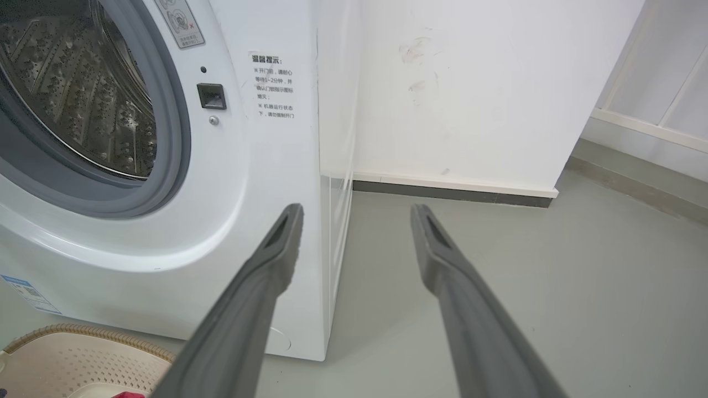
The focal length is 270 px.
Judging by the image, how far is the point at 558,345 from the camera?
1.773 ft

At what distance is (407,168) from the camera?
0.900 meters

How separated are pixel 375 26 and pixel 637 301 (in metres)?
0.927

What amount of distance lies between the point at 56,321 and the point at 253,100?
0.710 metres

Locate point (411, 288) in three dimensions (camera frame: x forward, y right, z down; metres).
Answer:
(0.652, 0.142, 0.219)

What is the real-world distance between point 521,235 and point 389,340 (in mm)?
529

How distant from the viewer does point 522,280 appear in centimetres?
67.7

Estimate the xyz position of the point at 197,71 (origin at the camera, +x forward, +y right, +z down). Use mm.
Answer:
(236, -134, -109)

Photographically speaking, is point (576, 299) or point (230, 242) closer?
point (230, 242)

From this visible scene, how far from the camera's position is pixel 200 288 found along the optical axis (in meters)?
0.393

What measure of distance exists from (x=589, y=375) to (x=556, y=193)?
1.804 ft

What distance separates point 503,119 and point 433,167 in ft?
0.774

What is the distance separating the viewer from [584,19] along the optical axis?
622mm

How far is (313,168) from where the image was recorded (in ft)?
0.845

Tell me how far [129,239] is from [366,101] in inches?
25.27

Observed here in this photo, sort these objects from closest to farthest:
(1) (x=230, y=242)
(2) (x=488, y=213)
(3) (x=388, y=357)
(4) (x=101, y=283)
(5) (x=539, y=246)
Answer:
(1) (x=230, y=242)
(4) (x=101, y=283)
(3) (x=388, y=357)
(5) (x=539, y=246)
(2) (x=488, y=213)

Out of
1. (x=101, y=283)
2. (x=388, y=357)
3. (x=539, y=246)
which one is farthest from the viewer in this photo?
(x=539, y=246)

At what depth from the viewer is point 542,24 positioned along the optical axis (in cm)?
64.0

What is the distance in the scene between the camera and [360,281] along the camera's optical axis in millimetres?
670

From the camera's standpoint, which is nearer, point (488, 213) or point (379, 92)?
point (379, 92)

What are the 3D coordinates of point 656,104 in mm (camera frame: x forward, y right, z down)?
(1026, 1206, -365)

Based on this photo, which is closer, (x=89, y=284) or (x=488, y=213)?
(x=89, y=284)

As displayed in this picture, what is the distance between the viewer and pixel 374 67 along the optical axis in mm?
744
